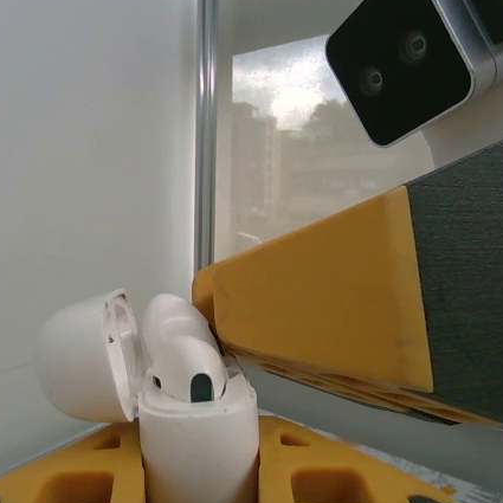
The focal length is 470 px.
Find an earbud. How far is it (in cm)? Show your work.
Position in the image: (188, 371)
Edge pixels: (155, 355), (225, 385)
Span in the image = sqrt((225 - 155)^2 + (385 - 355)^2) = 76 px
Real span ≈ 1.3 cm
Depth = focal length * real span / span in the image = 470 * 1.3 / 76 = 8.0 cm
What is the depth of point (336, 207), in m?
0.833
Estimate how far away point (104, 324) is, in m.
0.078
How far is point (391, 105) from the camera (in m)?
0.145
